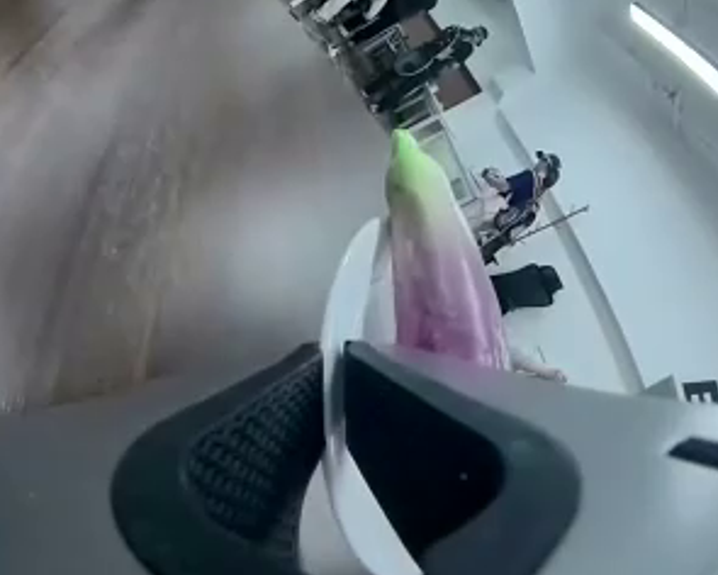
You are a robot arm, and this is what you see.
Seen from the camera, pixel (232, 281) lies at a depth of 24.2 centimeters.
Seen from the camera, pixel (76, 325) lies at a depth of 14.2 centimeters.
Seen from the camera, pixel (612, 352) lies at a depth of 345.1 centimeters.
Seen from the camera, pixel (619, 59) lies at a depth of 362.2 centimeters.
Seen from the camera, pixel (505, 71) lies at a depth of 433.8 centimeters.
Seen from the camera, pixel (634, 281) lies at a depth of 339.6 centimeters.
